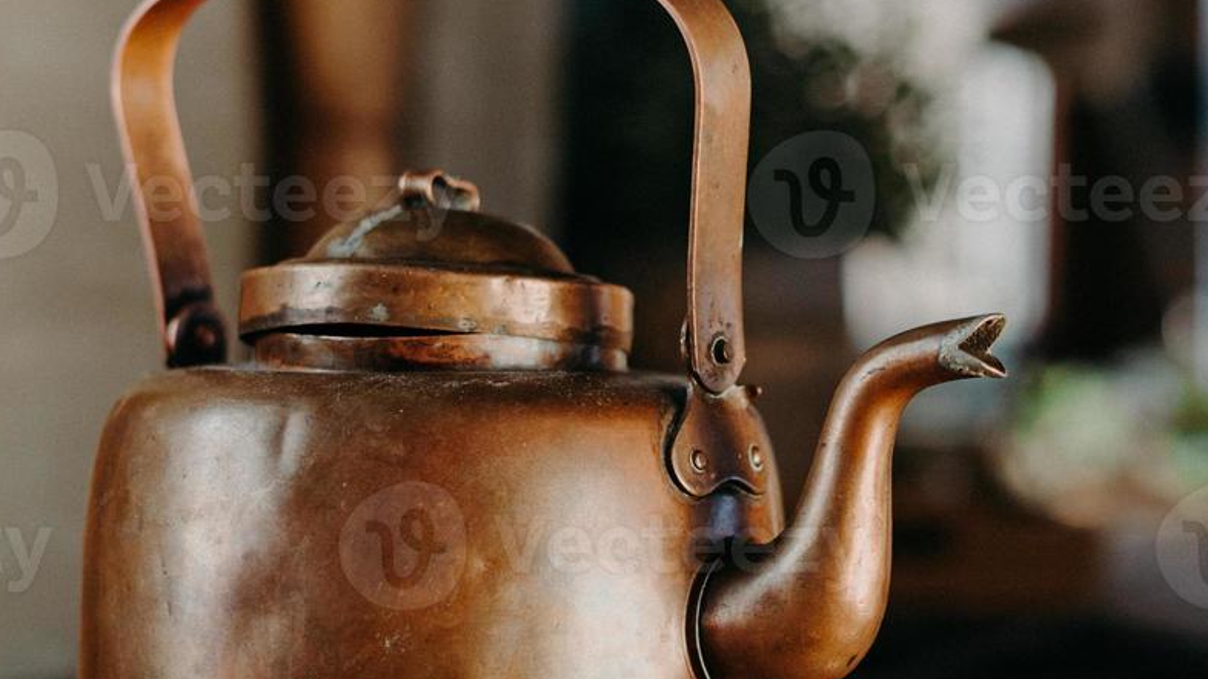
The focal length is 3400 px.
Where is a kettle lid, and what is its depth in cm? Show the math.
Location: (440, 284)
Endpoints: (249, 271), (633, 303)
Span in the image = sqrt((633 - 249)^2 + (303 - 271)^2) = 385 px
True span: about 10.5 cm
Distance = focal length * true span / span in the image = 3400 * 10.5 / 385 = 92.7 cm
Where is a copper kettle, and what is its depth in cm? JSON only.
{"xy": [461, 581], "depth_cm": 88.1}
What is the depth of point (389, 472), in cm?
88.1
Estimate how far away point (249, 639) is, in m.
0.89
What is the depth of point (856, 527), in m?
0.94
